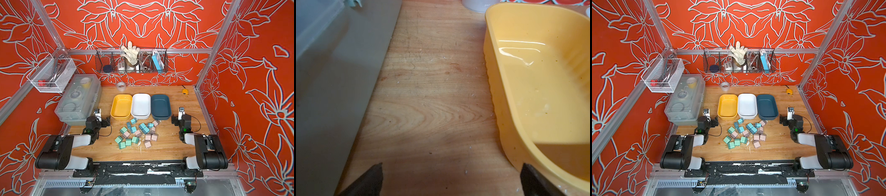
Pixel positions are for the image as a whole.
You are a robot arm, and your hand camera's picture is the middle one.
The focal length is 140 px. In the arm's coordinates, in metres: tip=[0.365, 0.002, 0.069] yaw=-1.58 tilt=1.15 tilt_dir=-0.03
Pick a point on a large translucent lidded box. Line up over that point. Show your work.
Large translucent lidded box: at (302, 79)
Spot straight below the gripper: (447, 183)
Offset right in the picture: about -0.091 m
Offset up in the picture: about 0.038 m
Picture right, in the arm's axes = (cos(yaw), sin(yaw)) = (cos(-1.58), sin(-1.58)) = (-0.009, -1.000)
Picture up, in the arm's axes = (-sin(yaw), cos(yaw)) = (1.000, -0.009)
Move = offset right * picture right + offset up * picture up = -0.091 * (-0.009, -1.000) + 0.038 * (1.000, -0.009) = (0.039, 0.091) m
Goal = tip + move = (0.365, 0.002) + (0.039, 0.091) = (0.404, 0.093) m
Distance to move = sqrt(0.039^2 + 0.091^2) = 0.099 m
Lined up already (within 0.02 m)? 0.099 >= 0.02, so no
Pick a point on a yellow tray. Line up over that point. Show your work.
Yellow tray: at (552, 83)
Spot straight below the gripper: (447, 183)
Offset right in the picture: about 0.160 m
Offset up in the picture: about 0.124 m
Picture right, in the arm's axes = (cos(yaw), sin(yaw)) = (cos(-1.58), sin(-1.58)) = (-0.009, -1.000)
Picture up, in the arm's axes = (-sin(yaw), cos(yaw)) = (1.000, -0.009)
Move = offset right * picture right + offset up * picture up = 0.160 * (-0.009, -1.000) + 0.124 * (1.000, -0.009) = (0.123, -0.161) m
Goal = tip + move = (0.365, 0.002) + (0.123, -0.161) = (0.488, -0.159) m
Distance to move = sqrt(0.123^2 + (-0.161)^2) = 0.203 m
Lined up already (within 0.02 m)? 0.203 >= 0.02, so no
